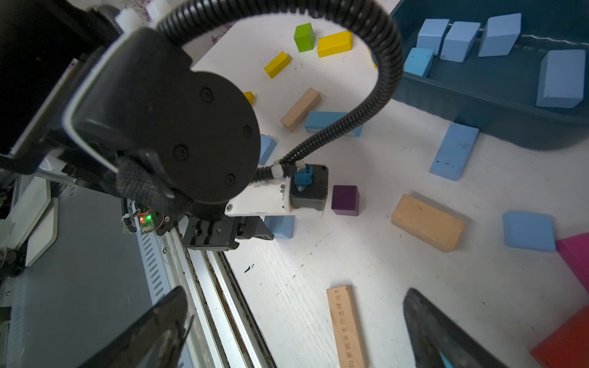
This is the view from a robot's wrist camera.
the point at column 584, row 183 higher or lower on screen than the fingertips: higher
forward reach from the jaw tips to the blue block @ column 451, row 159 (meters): 0.162
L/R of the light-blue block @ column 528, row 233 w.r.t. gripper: right
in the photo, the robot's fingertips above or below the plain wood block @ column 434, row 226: below
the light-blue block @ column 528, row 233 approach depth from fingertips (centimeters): 9.1
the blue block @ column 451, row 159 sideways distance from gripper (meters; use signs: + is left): -0.176
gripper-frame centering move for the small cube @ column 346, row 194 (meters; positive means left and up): [-0.060, -0.036]
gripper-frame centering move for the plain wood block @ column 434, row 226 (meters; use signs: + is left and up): [-0.138, -0.041]
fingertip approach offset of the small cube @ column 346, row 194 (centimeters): 15.6
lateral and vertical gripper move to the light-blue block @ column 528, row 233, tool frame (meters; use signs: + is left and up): [-0.215, -0.037]
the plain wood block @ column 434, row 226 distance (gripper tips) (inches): 7.0
